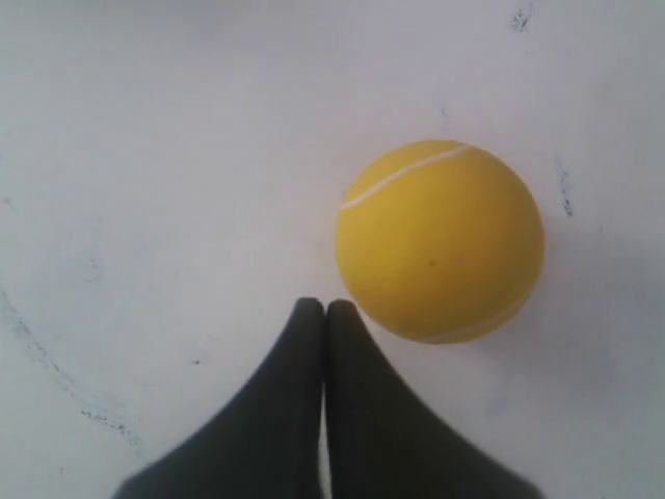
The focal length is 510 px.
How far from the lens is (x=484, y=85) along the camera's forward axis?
192mm

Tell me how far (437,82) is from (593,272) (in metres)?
0.090

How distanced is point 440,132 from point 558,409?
0.107 meters

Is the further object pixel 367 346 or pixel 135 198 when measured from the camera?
pixel 135 198

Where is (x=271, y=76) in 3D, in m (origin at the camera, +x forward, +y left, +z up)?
(0.183, 0.021, 0.054)

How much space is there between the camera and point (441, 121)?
189 millimetres

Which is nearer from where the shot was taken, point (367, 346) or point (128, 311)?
point (367, 346)

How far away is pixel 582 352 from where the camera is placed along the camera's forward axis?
0.610 feet

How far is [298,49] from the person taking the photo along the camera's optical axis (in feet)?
0.607

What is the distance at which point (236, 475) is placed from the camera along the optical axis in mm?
62

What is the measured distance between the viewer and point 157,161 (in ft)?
0.575

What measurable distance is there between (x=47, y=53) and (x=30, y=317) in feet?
0.289

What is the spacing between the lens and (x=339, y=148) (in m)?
0.183

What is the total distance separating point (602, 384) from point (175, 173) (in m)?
0.168

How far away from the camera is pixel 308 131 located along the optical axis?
0.182m

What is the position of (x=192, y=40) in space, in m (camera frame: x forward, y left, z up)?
(0.181, 0.049, 0.066)

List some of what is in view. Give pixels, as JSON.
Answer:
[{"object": "tennis ball", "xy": [442, 242]}]
